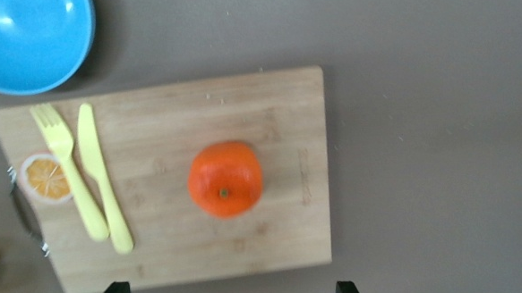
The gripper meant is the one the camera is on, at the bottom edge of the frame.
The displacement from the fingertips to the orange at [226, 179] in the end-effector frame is 17 millimeters to the left, 30 millimeters up and 156 millimeters forward.
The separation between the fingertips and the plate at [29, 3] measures 307 millimeters.
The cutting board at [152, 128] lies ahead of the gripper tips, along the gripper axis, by 193 millimeters.
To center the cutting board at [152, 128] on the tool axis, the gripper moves 94 millimeters to the left and 76 millimeters up.
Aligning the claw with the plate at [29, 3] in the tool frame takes 189 millimeters to the left and 186 millimeters up.
